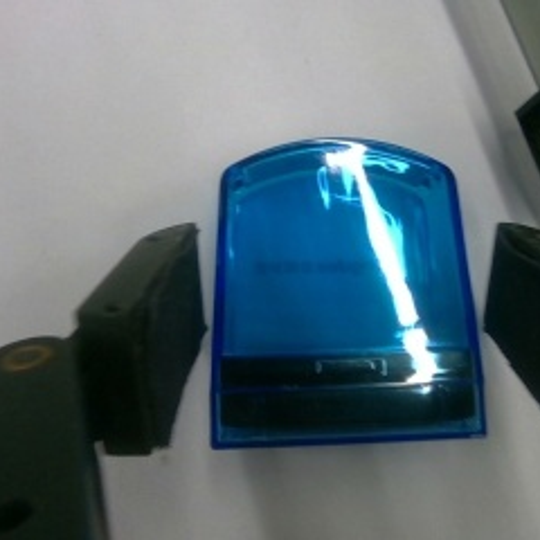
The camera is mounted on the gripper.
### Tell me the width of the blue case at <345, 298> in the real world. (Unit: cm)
The blue case at <345, 298>: about 4.6 cm.

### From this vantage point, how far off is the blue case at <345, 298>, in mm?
Roughly 93 mm from the viewpoint.

